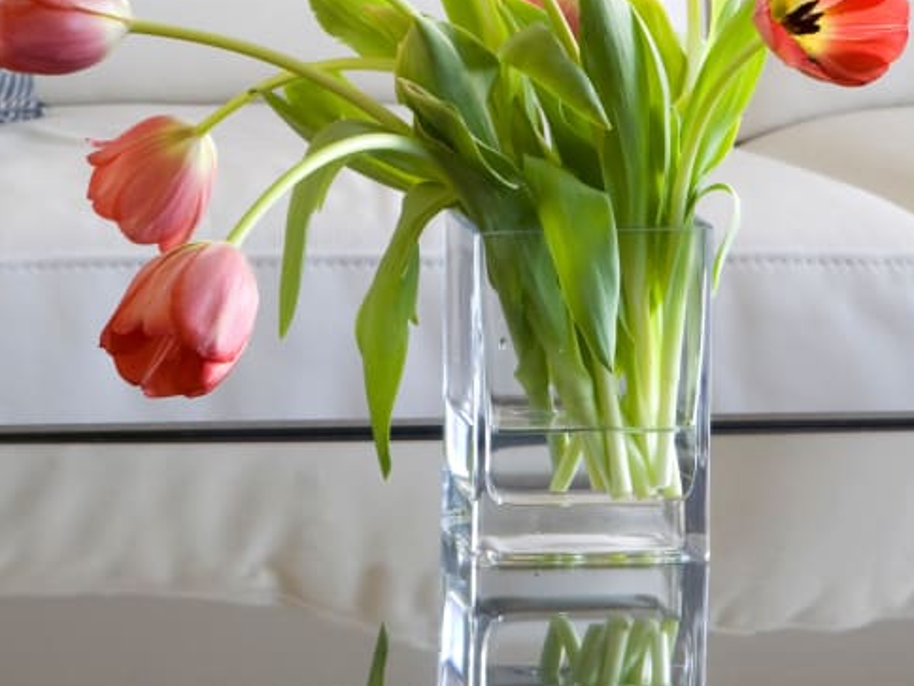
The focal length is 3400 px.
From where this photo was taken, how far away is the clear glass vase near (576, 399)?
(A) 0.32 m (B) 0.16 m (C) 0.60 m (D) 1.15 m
(D)
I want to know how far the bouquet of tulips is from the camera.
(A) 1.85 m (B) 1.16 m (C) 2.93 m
(B)
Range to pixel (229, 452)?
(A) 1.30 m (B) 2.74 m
(A)
